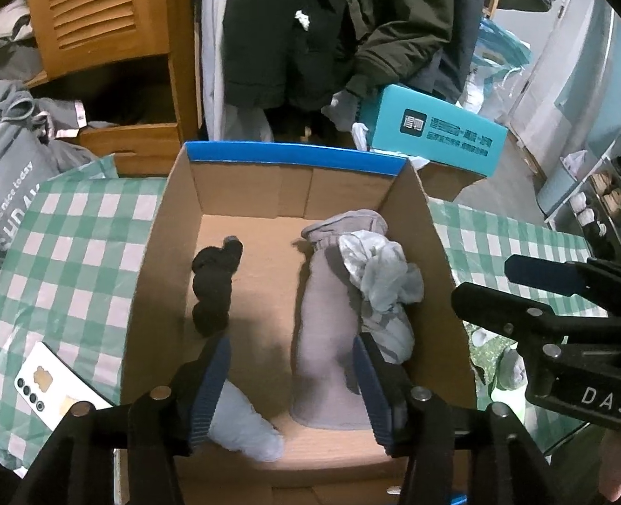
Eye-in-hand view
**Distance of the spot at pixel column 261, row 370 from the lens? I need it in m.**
From the lens, the spot at pixel column 261, row 370 is about 0.247 m away.

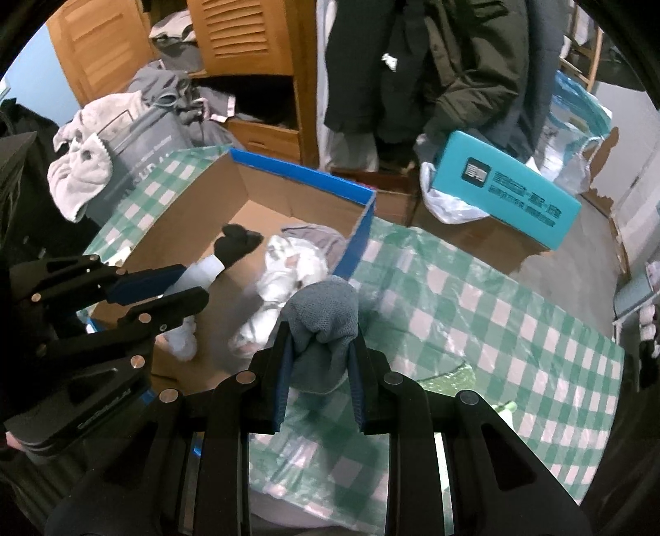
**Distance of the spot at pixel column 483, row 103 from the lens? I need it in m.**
From the lens, the spot at pixel column 483, row 103 is about 0.307 m away.

